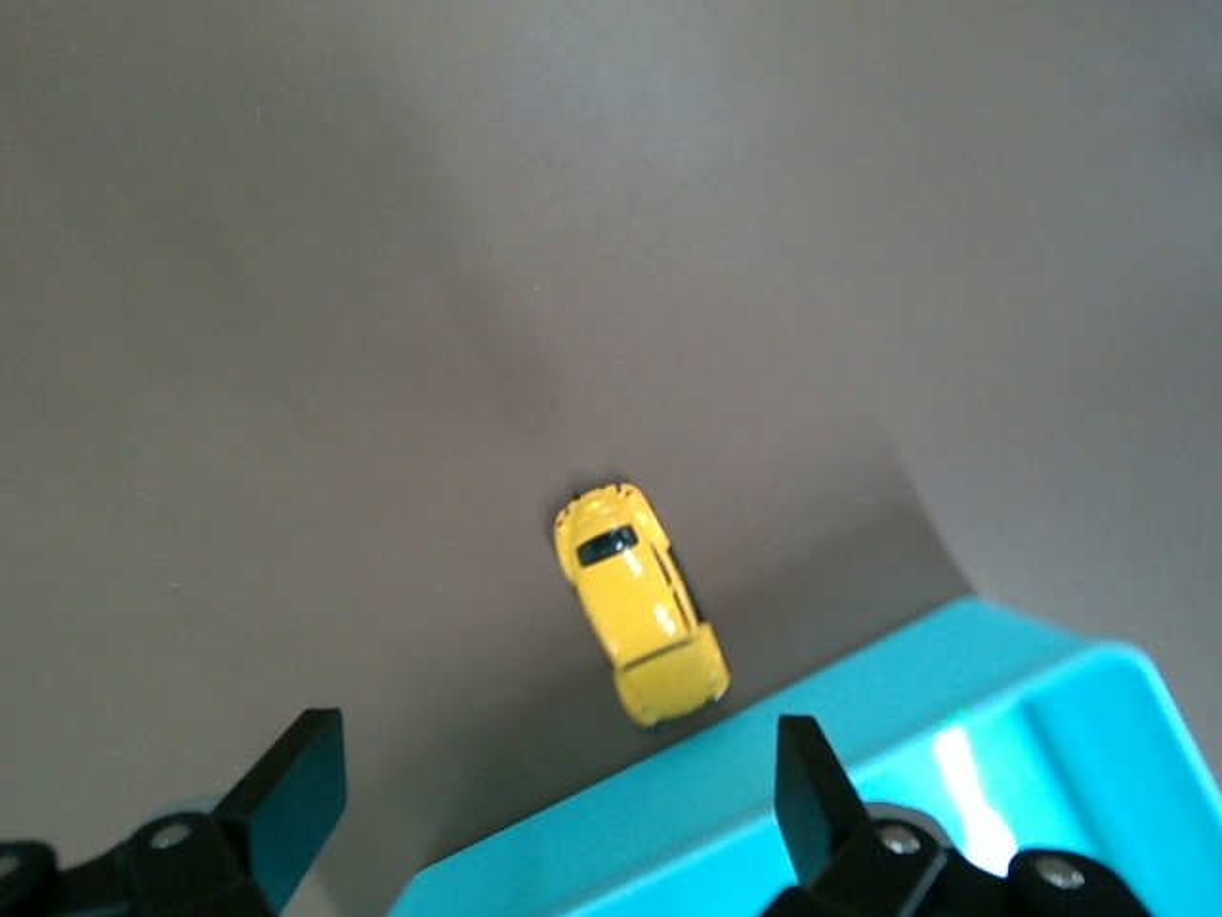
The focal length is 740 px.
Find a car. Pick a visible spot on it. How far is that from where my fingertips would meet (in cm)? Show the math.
Where the fingertips would meet: pixel (566, 730), depth ≈ 16.4 cm
Car: pixel (638, 608), depth ≈ 30.9 cm
Forward = object depth − fingertip depth = 30.9 − 16.4 = 14.5 cm
Right of the fingertips ≈ 2.0 cm
Down from the fingertips ≈ 0.2 cm
Total distance = √(forward² + right² + down²) = √(14.5² + 2.0² + 0.2²) = 14.6 cm
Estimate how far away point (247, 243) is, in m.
0.326
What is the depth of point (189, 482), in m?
0.335
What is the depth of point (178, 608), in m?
0.340
